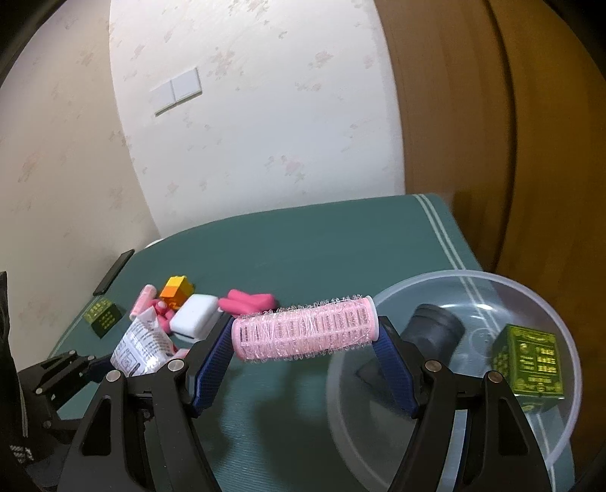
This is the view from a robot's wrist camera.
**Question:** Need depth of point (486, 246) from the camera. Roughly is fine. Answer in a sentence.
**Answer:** The distance between the lens and point (486, 246) is 26 cm.

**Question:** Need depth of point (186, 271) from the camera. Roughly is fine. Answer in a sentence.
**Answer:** The distance between the lens and point (186, 271) is 36 cm.

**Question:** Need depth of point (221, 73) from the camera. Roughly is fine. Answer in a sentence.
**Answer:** The distance between the lens and point (221, 73) is 45 cm.

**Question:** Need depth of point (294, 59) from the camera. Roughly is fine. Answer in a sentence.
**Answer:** The distance between the lens and point (294, 59) is 43 cm.

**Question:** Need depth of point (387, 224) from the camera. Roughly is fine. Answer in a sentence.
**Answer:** The distance between the lens and point (387, 224) is 32 cm.

